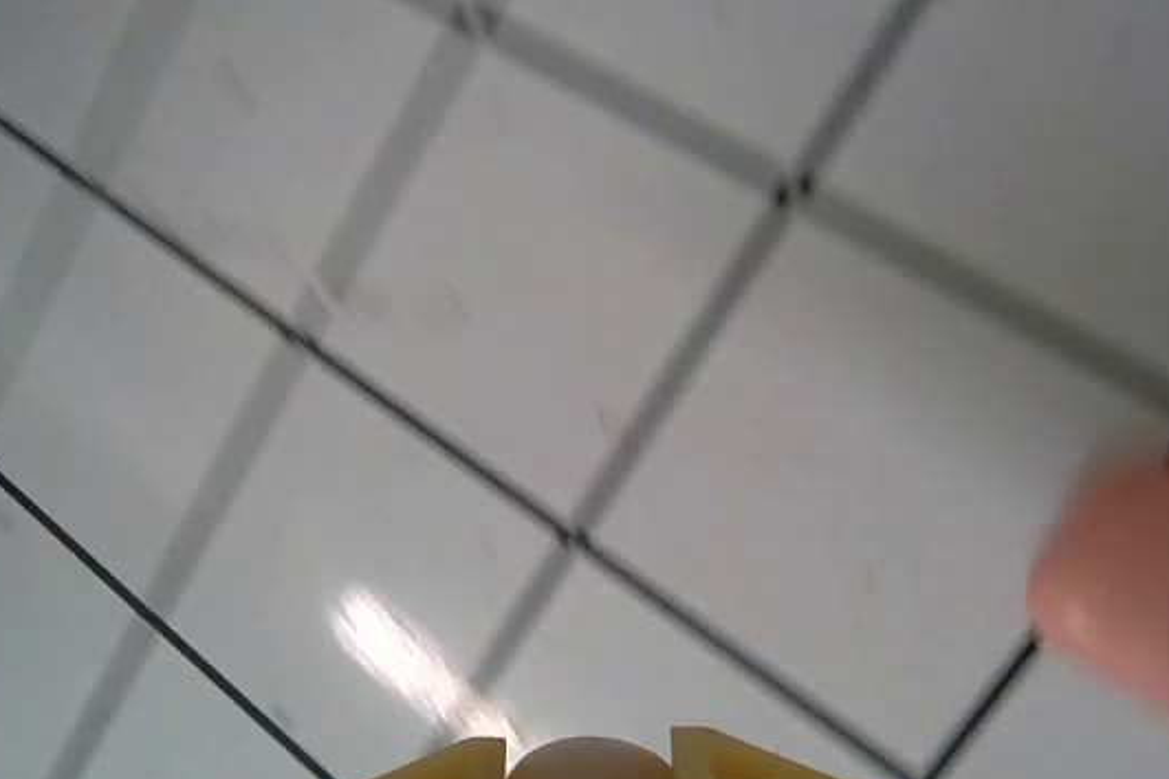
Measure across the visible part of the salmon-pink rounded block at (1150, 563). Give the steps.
Physical size: about 4.7 cm
Endpoints: (1150, 463), (1150, 705)
Apparent size = 705 - 463 = 242 px
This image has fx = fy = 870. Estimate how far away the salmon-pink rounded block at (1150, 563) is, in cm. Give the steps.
Depth = focal length * physical size / apparent size = 870 * 4.7 / 242 = 16.9 cm
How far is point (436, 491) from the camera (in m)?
0.24
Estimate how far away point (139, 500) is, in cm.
27.1
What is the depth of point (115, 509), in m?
0.27
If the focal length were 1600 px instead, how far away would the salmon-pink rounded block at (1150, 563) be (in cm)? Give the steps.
Depth = focal length * physical size / apparent size = 1600 * 4.7 / 242 = 31.1 cm
